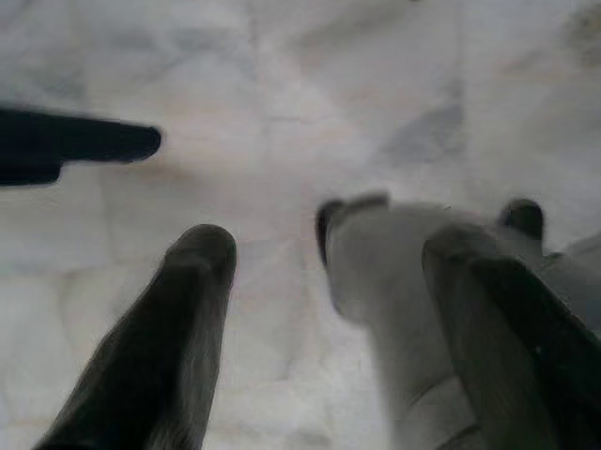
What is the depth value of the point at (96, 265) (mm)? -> About 631 mm from the camera.
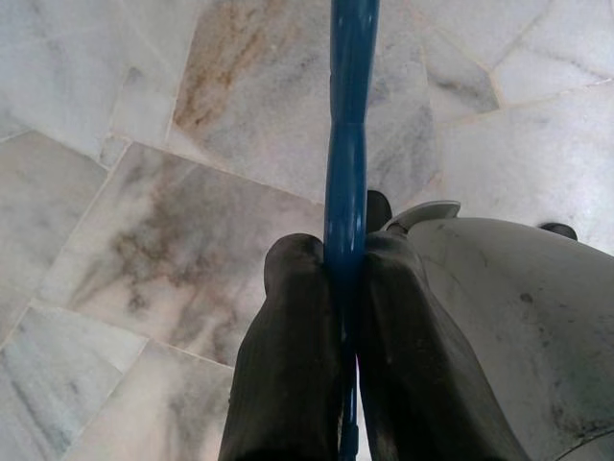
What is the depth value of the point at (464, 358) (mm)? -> About 61 mm from the camera.
